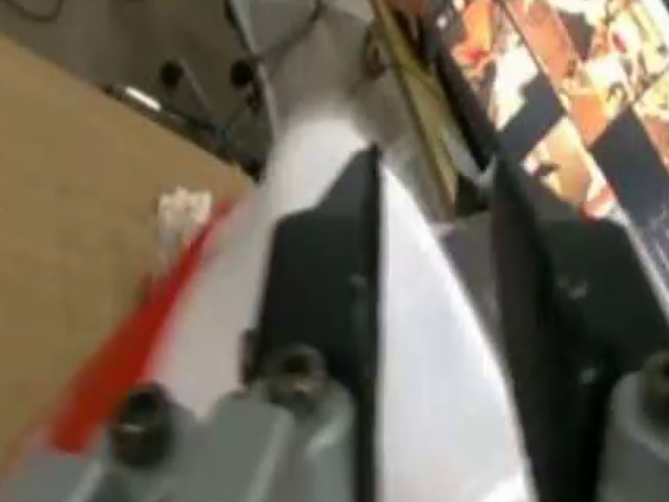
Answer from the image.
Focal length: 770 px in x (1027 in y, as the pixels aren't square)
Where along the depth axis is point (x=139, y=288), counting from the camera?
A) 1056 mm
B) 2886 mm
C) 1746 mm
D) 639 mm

D)

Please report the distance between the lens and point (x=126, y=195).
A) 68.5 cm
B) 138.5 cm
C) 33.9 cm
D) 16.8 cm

A)

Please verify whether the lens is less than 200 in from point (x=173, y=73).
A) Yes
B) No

A)

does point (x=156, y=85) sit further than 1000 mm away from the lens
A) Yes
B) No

A)

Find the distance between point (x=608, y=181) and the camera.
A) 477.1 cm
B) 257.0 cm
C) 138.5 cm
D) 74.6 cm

C)

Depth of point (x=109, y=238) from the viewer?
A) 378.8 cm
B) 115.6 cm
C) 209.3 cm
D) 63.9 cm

D)

